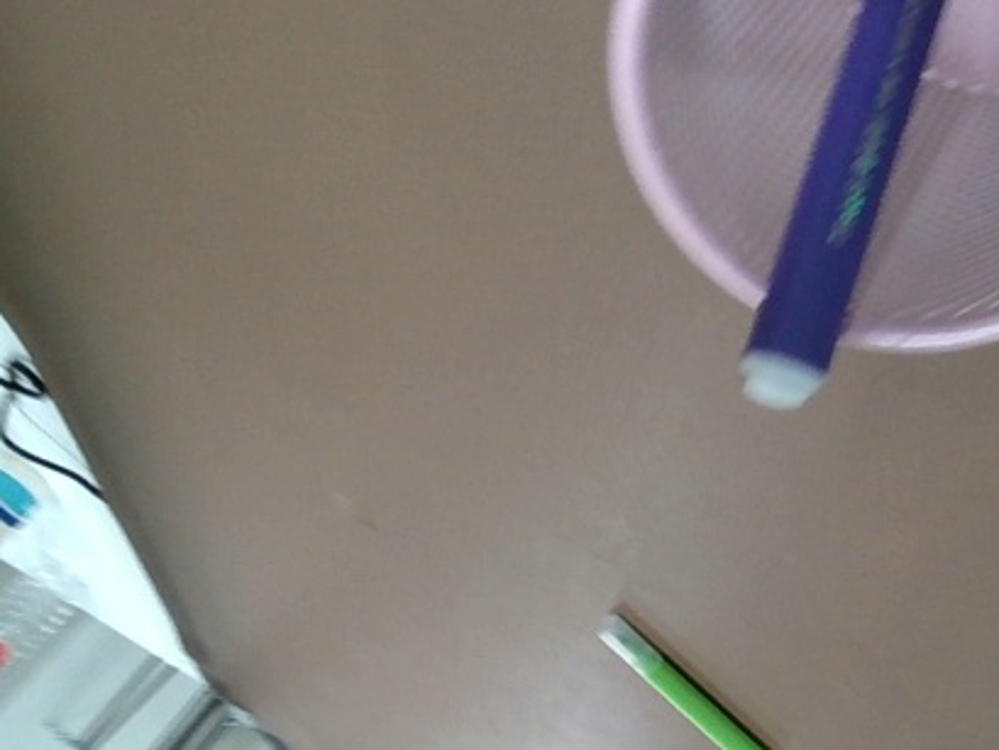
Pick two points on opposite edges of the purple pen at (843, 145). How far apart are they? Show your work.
Real size ≈ 1.3 cm
Opposite edges: (815, 137), (892, 161)
Size in the image = √((892 - 815)² + (161 - 137)²) = 81 px
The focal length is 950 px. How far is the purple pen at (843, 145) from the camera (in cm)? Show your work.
Depth = focal length · real size / size in the image = 950 · 1.3 / 81 = 15.2 cm
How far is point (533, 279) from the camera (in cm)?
34.8
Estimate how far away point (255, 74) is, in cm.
34.1
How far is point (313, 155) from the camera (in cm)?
35.8
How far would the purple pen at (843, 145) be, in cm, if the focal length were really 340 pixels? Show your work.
Depth = focal length · real size / size in the image = 340 · 1.3 / 81 = 5.5 cm
